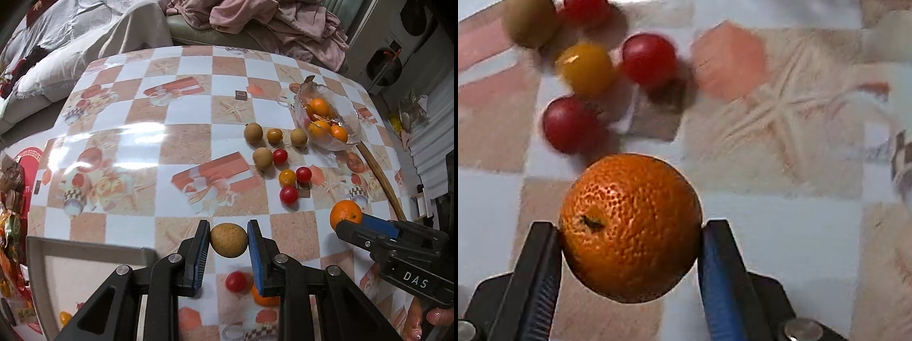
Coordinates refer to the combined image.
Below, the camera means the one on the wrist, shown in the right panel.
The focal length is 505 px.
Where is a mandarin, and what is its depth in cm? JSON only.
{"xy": [632, 229], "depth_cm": 10.7}
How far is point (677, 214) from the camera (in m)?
0.109
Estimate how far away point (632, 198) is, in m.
0.109
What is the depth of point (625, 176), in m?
0.115
